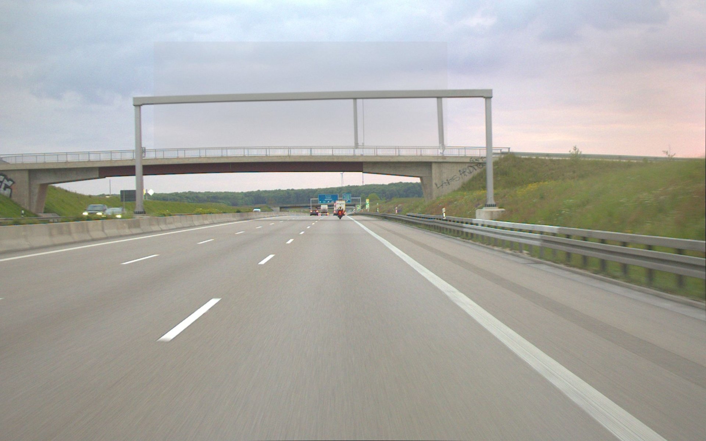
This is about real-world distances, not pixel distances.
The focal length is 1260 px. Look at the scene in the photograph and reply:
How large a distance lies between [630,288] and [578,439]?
1492cm

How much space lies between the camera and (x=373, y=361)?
40.4ft

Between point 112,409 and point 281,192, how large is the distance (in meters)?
64.4

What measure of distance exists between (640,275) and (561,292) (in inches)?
136

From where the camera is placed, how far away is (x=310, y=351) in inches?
513

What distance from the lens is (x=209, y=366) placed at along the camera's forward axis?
11897 mm

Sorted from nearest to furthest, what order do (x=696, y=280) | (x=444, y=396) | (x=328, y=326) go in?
1. (x=444, y=396)
2. (x=328, y=326)
3. (x=696, y=280)

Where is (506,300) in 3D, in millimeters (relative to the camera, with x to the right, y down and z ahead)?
(2480, 1335, 20047)

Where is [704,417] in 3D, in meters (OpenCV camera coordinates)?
(2.55, 1.44, 9.06)

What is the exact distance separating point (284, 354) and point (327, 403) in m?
3.15

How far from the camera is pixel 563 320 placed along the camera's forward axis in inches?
657

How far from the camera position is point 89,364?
472 inches

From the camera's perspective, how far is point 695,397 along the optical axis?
395 inches

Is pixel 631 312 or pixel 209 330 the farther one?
pixel 631 312

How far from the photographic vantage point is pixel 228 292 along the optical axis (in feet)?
70.2

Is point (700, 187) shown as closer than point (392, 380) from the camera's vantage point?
No

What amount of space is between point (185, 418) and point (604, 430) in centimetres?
293

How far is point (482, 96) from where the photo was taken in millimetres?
73364

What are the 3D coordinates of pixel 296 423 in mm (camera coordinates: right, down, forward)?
(-374, 1439, 8777)

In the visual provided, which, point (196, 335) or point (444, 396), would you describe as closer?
point (444, 396)

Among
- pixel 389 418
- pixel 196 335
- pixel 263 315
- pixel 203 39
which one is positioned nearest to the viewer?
pixel 389 418

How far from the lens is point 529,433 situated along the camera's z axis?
8.42 m

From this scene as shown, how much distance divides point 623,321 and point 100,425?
9503 mm
